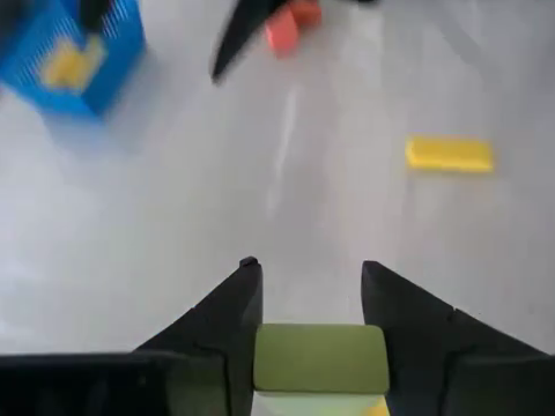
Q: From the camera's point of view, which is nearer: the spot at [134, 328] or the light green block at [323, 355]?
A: The light green block at [323, 355]
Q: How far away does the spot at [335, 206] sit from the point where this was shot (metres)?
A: 0.354 m
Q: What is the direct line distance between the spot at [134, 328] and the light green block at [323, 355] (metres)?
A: 0.276 m
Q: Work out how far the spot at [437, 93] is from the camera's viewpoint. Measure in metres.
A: 0.404 m
